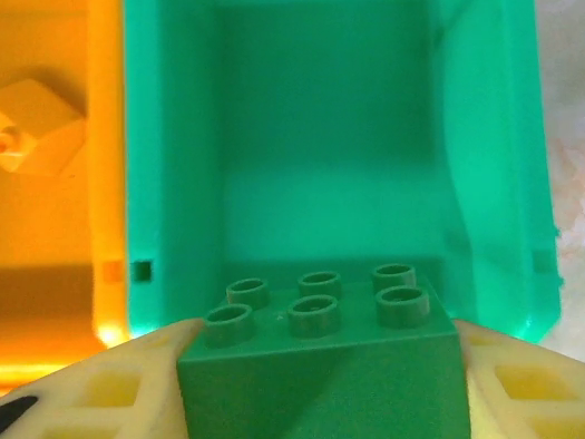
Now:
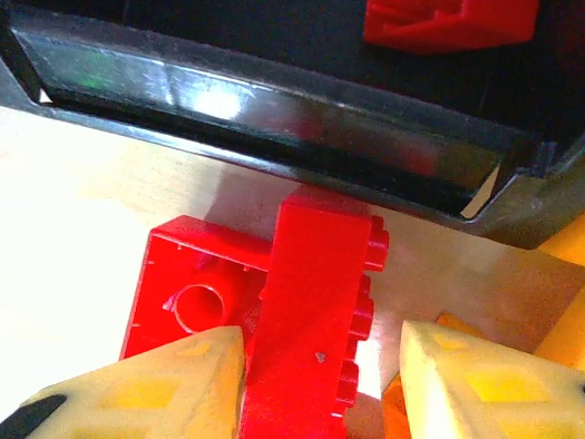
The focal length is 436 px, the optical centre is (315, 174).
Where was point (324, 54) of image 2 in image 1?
out of view
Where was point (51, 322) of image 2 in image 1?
out of view
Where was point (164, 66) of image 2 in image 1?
out of view
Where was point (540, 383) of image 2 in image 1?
on the gripper
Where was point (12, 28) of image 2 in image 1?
out of view
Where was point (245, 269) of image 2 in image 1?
out of view
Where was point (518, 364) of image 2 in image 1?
on the gripper
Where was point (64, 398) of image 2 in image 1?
on the gripper
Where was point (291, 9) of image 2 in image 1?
out of view
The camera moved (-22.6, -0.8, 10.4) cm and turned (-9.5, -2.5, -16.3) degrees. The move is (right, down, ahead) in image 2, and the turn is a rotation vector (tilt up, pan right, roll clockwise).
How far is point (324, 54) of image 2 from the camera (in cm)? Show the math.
Match in image 1: out of view, so can't triangulate
Depth by eye ≈ 11.2 cm
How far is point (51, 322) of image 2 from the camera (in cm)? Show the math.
Match in image 1: out of view, so can't triangulate
Depth by eye ≈ 13.0 cm
